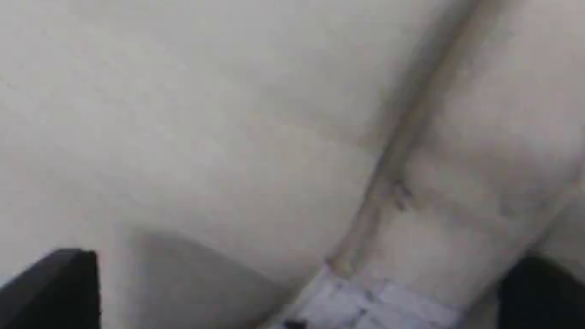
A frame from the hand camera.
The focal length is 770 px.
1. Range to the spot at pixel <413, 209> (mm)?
114 mm
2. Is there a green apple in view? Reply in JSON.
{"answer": "no"}
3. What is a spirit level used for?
It is used to check whether a surface is perfectly horizontal or vertical.
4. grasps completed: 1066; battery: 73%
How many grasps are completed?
1066 grasps
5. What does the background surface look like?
A plain, pale grey-white surface
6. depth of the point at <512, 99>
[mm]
105 mm
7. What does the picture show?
A blurry close-up of pale, whitish surfaces with a long edge running diagonally, and dark shapes at the two lower corners.
